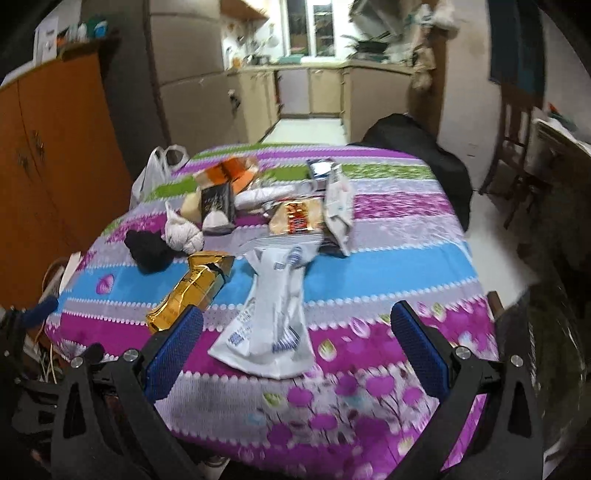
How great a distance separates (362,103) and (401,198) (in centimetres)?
140.6

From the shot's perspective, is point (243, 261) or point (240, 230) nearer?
point (243, 261)

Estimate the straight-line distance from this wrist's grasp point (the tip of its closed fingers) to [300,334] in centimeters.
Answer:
4.2

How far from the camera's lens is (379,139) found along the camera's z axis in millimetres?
1184

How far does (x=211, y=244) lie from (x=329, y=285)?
0.158 metres

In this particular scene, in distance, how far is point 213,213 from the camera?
0.934ft

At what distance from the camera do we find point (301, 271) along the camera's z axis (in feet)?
0.671

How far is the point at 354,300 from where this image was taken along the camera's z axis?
0.209m

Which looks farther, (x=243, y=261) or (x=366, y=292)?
(x=243, y=261)

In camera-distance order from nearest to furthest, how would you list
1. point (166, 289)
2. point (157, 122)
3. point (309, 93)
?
point (166, 289)
point (157, 122)
point (309, 93)

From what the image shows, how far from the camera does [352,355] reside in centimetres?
16.9

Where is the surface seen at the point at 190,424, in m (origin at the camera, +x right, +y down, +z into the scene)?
(-0.088, 0.148, 0.125)

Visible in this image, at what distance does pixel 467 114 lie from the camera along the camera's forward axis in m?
0.977

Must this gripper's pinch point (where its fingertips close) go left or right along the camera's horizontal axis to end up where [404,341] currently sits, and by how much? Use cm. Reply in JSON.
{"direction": "right", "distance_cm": 5.0}

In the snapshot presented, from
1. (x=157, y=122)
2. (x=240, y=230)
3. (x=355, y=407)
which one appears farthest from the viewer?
(x=157, y=122)

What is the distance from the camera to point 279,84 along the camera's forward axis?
2.499 m

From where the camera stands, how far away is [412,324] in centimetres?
8.8

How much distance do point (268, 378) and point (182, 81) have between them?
3.494ft

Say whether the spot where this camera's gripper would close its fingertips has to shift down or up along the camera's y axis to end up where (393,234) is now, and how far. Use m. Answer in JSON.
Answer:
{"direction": "up", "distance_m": 0.048}

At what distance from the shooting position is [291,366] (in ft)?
0.488

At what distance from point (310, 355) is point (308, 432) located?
0.213ft

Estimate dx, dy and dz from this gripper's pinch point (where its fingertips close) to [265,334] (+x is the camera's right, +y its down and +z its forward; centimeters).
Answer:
(-2.6, 3.2, 3.2)

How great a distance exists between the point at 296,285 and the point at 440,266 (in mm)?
172

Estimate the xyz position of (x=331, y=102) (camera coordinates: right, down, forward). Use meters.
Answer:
(0.458, -1.887, 2.607)

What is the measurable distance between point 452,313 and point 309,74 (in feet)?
10.326

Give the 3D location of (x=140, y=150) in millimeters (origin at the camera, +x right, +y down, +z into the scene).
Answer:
(-691, -407, 760)

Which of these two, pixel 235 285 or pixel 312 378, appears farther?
pixel 235 285
